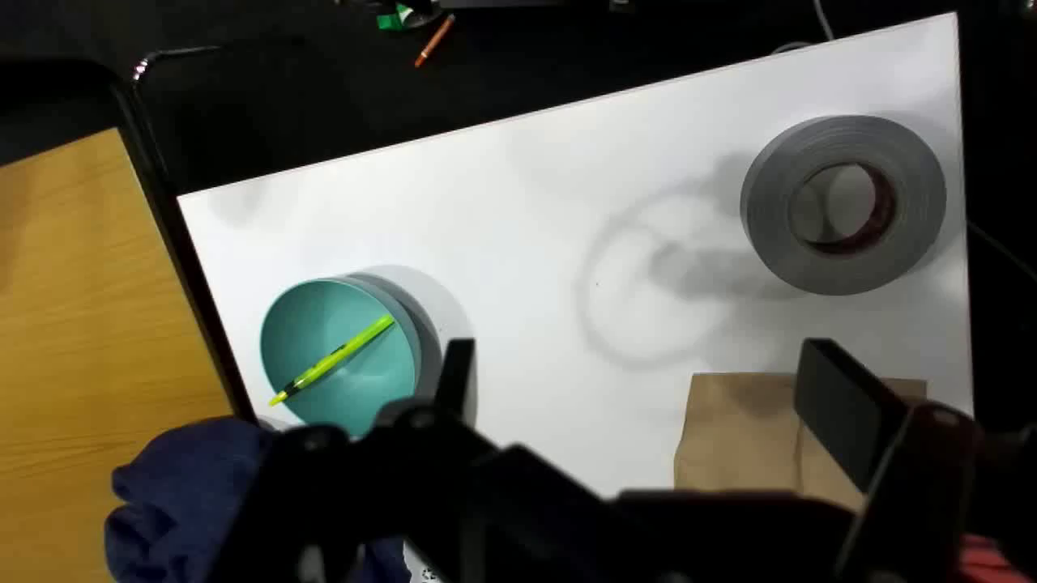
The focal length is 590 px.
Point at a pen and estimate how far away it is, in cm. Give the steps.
Pixel: (334, 360)
Endpoints: (270, 404), (392, 317)
Size in pixels = sqrt((392 - 270)**2 + (404 - 317)**2) = 150 px
Actual size ~ 15.6 cm
Distance = focal length * actual size / size in pixels = 590 * 15.6 / 150 = 61.4 cm
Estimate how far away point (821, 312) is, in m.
0.559
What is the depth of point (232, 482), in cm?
72.9
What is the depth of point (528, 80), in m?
1.336
